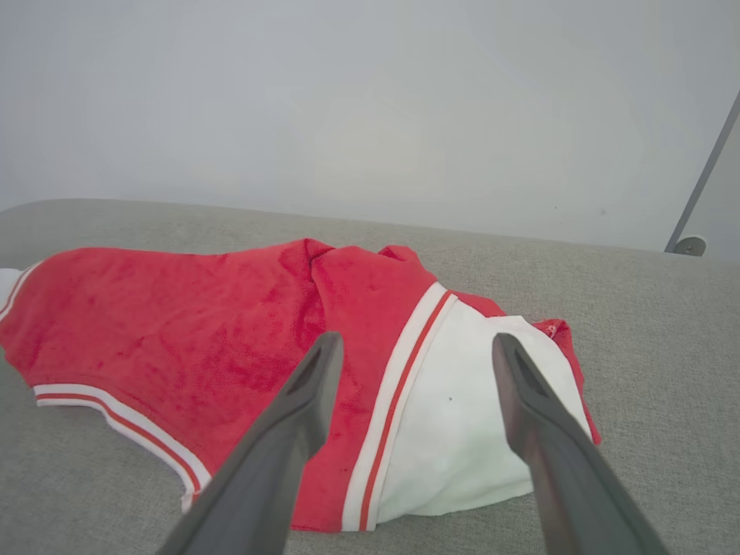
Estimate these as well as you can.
Q: Pixel (620, 516) vs pixel (418, 191), which is nearer the lens? Answer in JSON.
A: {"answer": "pixel (620, 516)"}
Q: Estimate the camera's range to pixel (499, 166). Measure in cm. Answer in JSON.
A: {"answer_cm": 48.8}
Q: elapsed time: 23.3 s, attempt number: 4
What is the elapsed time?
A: The elapsed time is 23.3 s.
Q: Quick one: depth of the pale wall at (305, 101)? Measure in cm. Answer in JSON.
A: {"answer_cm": 51.3}
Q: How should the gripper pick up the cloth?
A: Pinch a raised fold of the fabric between the fingers and lift it slowly.
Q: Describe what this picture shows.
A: A crumpled red and white piece of fabric with striped trim lies on a grey surface in front of a pale wall, with two dark gripper fingers reaching in from the bottom.
